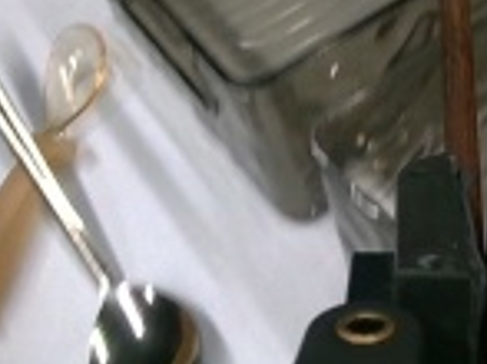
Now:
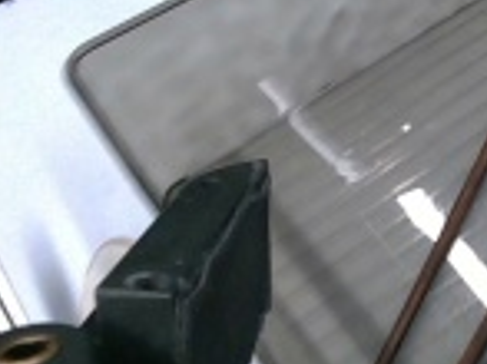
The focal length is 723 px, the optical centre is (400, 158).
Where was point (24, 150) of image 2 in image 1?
out of view
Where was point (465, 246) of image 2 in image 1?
hidden
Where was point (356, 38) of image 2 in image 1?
out of view
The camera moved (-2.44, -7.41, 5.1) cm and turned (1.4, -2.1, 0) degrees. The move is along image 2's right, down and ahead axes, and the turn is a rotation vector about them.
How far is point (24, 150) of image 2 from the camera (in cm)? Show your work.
In image 1: out of view, so can't triangulate
Estimated depth ≈ 29.8 cm
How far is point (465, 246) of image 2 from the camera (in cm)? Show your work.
In image 1: hidden, so can't triangulate
Estimated depth ≈ 25.1 cm
